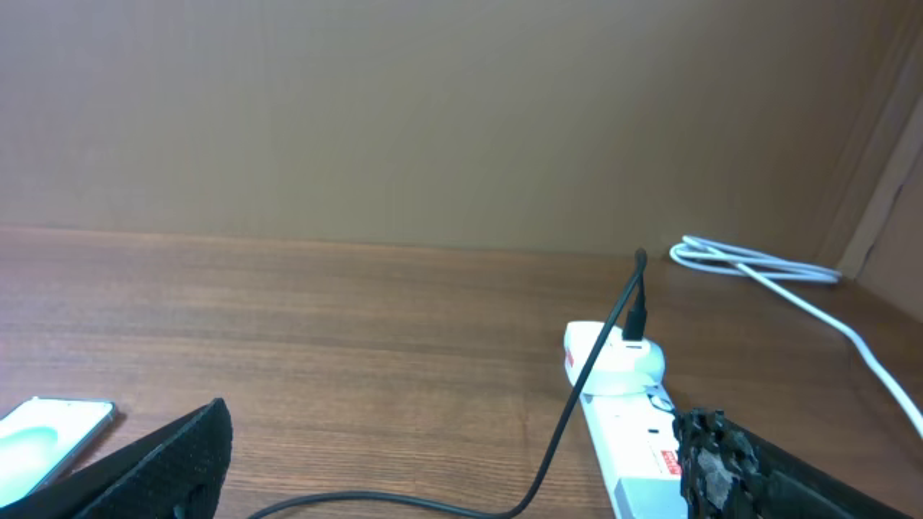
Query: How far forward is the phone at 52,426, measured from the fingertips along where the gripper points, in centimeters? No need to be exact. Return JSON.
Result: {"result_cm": 17}
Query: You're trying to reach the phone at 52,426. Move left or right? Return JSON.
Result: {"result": "left"}
